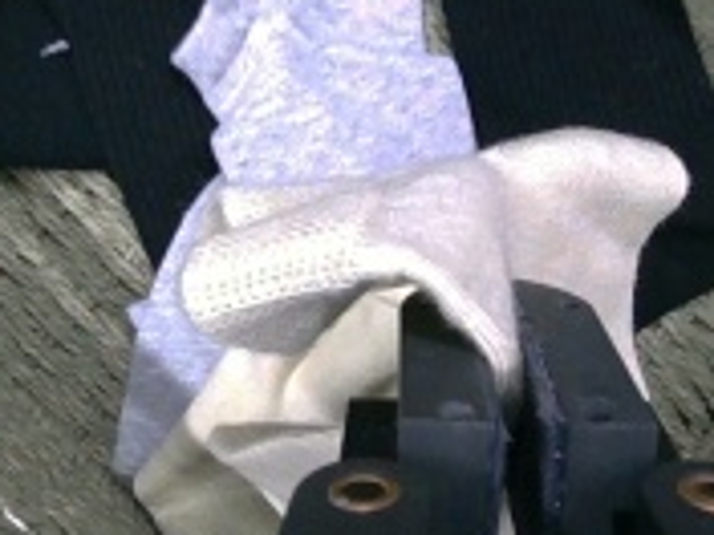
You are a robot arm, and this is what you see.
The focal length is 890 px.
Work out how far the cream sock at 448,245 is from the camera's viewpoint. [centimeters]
Around 10.7cm.

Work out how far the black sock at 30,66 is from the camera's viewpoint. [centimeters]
Around 26.0cm.

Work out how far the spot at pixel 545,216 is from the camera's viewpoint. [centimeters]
Around 14.8cm.

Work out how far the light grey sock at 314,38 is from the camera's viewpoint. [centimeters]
Around 25.3cm.

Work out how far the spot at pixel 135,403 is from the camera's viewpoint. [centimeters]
Around 24.2cm.

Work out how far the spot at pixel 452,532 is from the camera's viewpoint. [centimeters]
Around 8.0cm.

